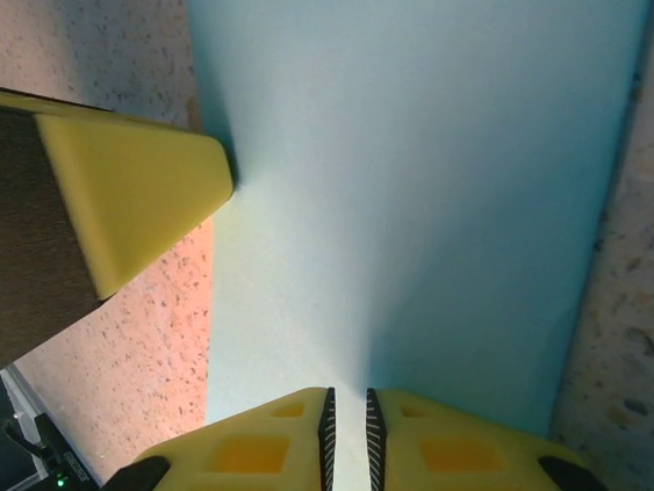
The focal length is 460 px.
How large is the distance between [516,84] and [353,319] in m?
0.06

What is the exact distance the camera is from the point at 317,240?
9.9cm

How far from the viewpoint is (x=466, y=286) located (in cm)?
7.7

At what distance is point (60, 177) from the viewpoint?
0.08 meters

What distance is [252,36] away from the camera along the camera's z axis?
3.64 inches

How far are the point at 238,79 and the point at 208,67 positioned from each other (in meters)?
0.01

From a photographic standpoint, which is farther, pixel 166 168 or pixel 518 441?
pixel 166 168

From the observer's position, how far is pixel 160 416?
215 millimetres

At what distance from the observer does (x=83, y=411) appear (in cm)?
34.2

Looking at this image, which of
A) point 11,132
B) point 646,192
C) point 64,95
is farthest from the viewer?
point 64,95

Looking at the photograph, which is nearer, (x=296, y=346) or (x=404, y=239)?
(x=404, y=239)

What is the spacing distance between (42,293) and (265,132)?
0.173 feet

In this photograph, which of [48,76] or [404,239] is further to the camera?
[48,76]

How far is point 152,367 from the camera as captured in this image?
0.20 m

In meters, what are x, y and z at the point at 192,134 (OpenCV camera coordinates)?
(-0.029, -0.024, 0.099)

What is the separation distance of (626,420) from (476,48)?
5.8cm

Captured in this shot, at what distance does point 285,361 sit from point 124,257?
53 millimetres

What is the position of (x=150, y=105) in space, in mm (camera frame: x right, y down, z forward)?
(-50, -40, 131)

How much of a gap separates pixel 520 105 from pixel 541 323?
0.03m

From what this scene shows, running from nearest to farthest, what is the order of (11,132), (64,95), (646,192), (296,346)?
(646,192) → (11,132) → (296,346) → (64,95)

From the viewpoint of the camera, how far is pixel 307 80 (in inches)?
3.40

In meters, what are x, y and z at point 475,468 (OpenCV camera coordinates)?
(0.022, 0.033, 0.066)

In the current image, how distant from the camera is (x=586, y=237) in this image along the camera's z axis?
6.0 cm
